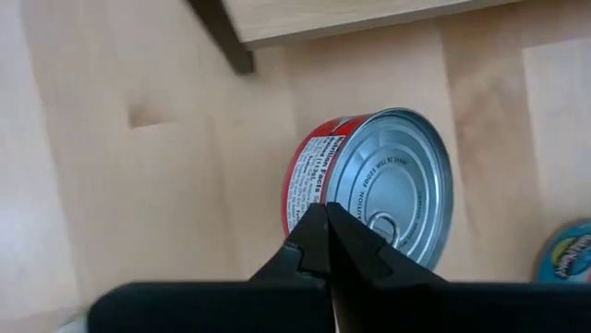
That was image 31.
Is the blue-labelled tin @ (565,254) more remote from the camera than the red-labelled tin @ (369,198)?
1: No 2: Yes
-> 2: Yes
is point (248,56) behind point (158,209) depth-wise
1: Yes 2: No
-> 2: No
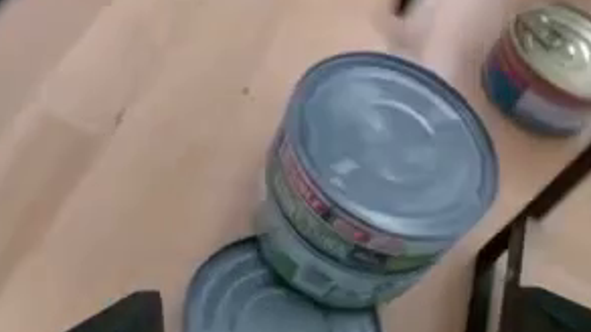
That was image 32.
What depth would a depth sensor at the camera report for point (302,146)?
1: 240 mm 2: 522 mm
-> 1: 240 mm
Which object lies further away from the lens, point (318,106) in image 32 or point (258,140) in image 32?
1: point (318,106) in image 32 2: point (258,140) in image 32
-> 2: point (258,140) in image 32
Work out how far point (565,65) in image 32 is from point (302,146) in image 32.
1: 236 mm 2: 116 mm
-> 1: 236 mm
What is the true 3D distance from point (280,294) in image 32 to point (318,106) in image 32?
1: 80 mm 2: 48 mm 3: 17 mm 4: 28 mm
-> 1: 80 mm
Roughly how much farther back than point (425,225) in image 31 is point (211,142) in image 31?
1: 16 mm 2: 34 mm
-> 2: 34 mm
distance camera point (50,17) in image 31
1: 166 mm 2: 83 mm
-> 1: 166 mm
